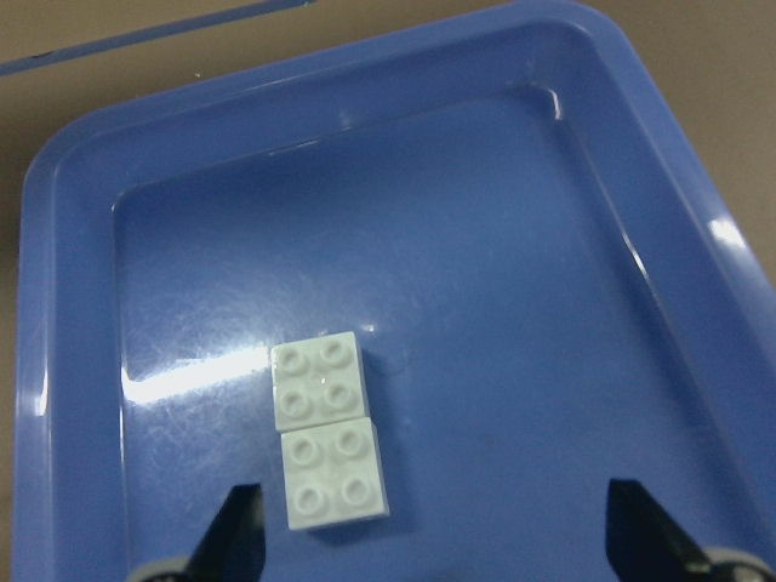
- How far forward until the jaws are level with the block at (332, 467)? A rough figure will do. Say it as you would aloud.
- Three centimetres
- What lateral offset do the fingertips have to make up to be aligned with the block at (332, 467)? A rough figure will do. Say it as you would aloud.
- Left: three centimetres
